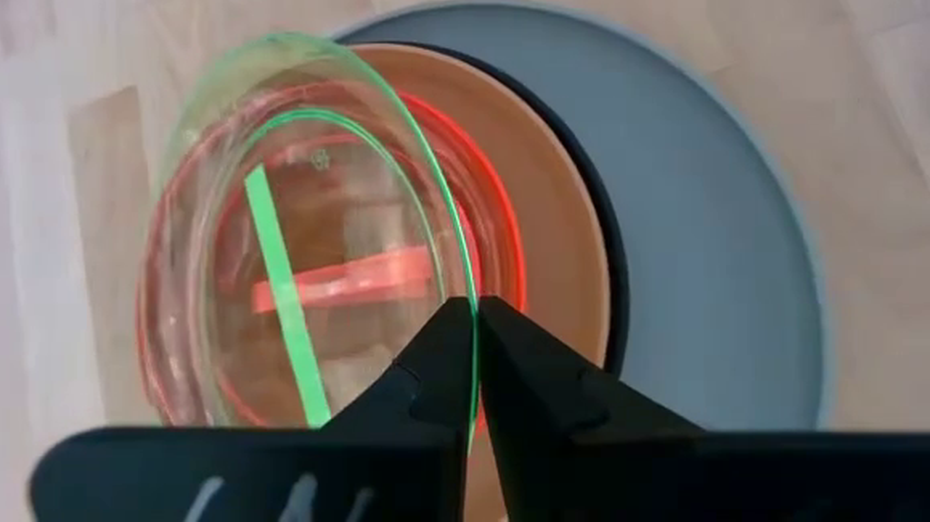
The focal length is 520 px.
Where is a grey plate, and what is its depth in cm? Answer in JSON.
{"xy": [726, 330], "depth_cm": 18.6}
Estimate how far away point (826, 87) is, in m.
0.20
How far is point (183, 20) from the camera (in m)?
0.28
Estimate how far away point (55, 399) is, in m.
0.27
